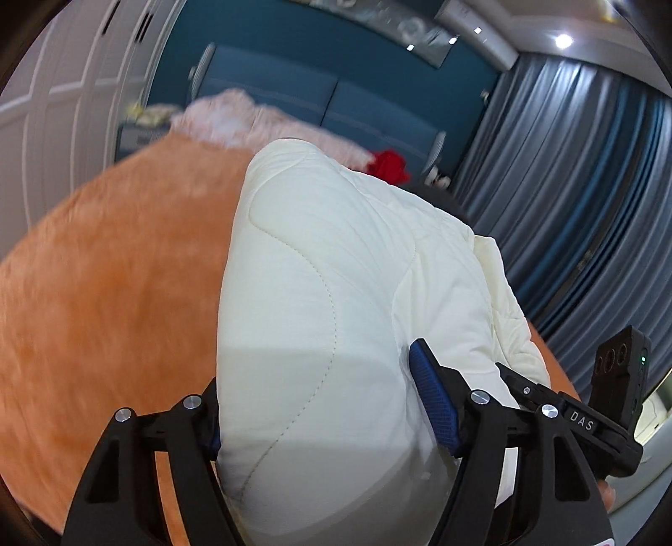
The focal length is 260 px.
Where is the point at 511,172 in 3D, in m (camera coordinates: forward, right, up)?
(1.460, 1.277, 0.798)

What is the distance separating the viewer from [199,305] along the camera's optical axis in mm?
371

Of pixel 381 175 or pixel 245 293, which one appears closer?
pixel 245 293

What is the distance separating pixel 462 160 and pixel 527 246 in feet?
3.50

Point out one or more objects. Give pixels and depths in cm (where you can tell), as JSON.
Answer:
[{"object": "orange blanket", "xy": [106, 272]}, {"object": "white quilted coat", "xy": [336, 272], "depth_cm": 9.6}]

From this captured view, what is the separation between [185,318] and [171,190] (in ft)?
1.54

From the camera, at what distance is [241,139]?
1.11 metres

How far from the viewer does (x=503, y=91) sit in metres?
1.42

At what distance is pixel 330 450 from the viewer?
0.199ft

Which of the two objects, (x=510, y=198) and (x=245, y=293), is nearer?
(x=245, y=293)

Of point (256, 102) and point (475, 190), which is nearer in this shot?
point (256, 102)

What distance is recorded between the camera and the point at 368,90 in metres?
1.46

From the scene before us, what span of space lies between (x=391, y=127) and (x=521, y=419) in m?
1.99

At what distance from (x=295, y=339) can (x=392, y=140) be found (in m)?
1.97

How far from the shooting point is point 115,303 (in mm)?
284

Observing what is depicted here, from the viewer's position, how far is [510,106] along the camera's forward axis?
1392 millimetres

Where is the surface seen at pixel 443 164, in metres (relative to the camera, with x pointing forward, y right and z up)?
(1.971, 0.930, 1.019)

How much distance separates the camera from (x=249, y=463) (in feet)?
0.18
